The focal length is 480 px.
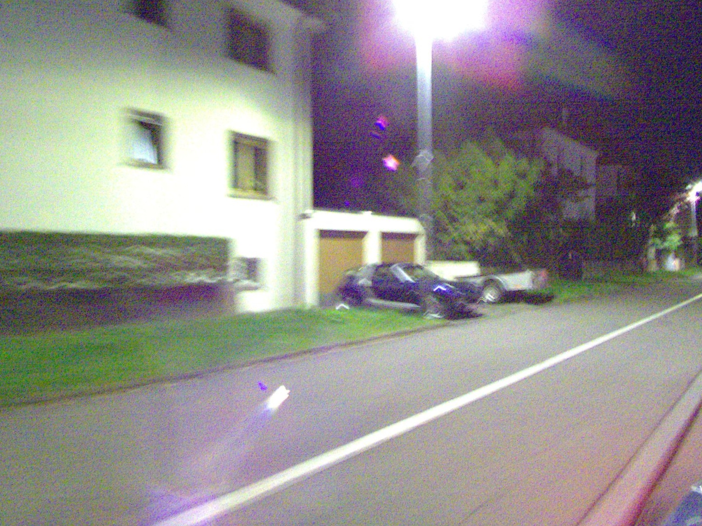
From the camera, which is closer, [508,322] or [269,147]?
[508,322]

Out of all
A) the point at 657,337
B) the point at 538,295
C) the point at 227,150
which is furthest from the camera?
the point at 538,295

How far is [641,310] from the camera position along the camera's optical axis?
1214 cm

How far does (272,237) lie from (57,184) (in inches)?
190

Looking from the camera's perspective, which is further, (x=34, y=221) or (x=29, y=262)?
(x=34, y=221)

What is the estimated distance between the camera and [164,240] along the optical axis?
7.83 meters

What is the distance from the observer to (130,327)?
7.15m

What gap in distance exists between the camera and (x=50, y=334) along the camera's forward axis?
21.2 ft

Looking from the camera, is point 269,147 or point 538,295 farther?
point 538,295

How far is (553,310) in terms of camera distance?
11.6 meters

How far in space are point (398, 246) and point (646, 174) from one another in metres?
29.5

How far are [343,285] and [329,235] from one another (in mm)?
2204

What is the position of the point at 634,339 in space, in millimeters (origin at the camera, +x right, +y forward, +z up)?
(4566, 8133, -1186)

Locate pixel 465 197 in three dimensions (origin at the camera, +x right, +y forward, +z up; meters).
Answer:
(3.50, 15.07, 1.96)

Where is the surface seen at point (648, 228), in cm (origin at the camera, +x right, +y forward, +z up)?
(1864, 3145, 211)

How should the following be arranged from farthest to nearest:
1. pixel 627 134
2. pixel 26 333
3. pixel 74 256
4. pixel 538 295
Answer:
pixel 627 134 > pixel 538 295 > pixel 74 256 > pixel 26 333

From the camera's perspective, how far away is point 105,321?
703cm

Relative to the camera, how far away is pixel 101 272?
24.4 ft

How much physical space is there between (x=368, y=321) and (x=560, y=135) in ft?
72.7

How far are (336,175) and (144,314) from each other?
13604mm

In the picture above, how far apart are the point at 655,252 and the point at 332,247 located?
31.2 metres

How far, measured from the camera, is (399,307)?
9.79 m

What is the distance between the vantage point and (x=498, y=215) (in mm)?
15581
